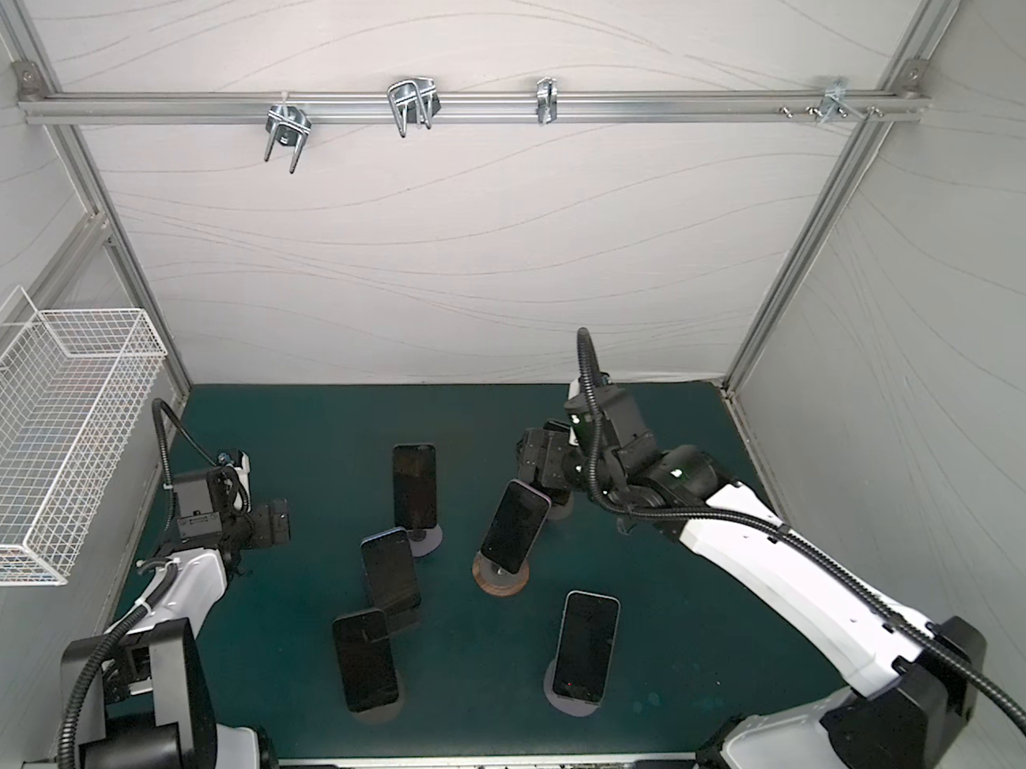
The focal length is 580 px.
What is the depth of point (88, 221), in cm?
93.1
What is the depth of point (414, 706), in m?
0.83
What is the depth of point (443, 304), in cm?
113.1
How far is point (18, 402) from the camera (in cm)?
74.1
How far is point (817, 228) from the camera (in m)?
0.98
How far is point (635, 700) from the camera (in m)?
0.83
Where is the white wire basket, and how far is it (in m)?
(12, 466), 0.704 m
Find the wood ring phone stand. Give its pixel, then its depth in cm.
(494, 580), 95.0 cm
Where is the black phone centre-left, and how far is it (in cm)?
(389, 564), 82.2 cm
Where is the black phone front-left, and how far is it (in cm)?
(362, 642), 75.0 cm
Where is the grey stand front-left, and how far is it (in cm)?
(377, 716), 80.7 cm
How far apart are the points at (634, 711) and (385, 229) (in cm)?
85.0
